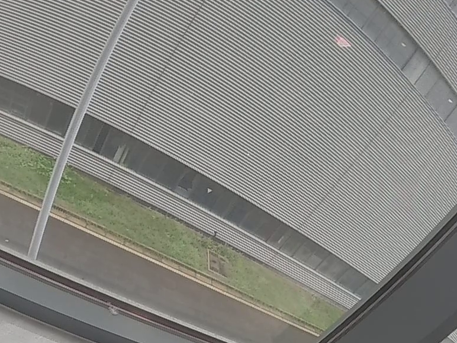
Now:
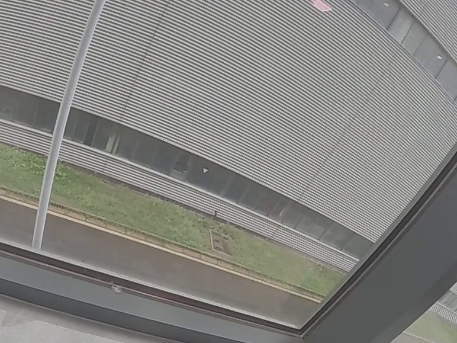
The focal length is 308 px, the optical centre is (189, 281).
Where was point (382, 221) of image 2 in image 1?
[383, 261]
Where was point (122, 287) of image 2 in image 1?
[119, 308]
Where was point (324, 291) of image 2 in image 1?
[316, 322]
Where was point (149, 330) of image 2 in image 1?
out of view
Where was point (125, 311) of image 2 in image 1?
[121, 333]
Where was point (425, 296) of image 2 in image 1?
out of view
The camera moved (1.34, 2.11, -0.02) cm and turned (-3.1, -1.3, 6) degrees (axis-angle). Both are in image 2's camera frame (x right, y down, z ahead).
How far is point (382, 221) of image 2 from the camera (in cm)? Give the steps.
In image 1: (383, 261)
Lens distortion: too large to triangulate
Depth by eye ≈ 54.7 cm
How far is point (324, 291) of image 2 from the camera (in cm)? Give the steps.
In image 1: (316, 322)
Lens distortion: too large to triangulate
Depth by eye ≈ 66.4 cm
